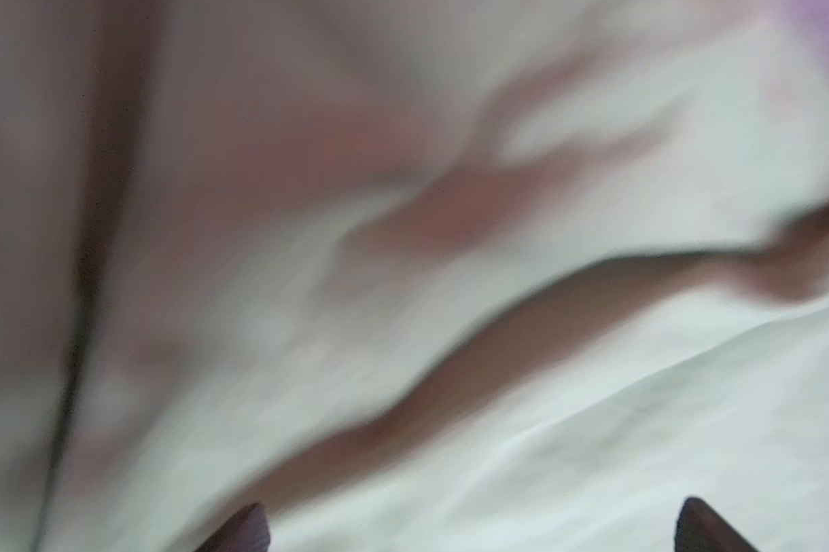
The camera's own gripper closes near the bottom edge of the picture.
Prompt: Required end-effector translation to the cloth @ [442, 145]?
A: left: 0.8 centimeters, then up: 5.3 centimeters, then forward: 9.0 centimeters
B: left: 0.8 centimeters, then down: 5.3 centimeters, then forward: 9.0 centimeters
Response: A: left: 0.8 centimeters, then up: 5.3 centimeters, then forward: 9.0 centimeters

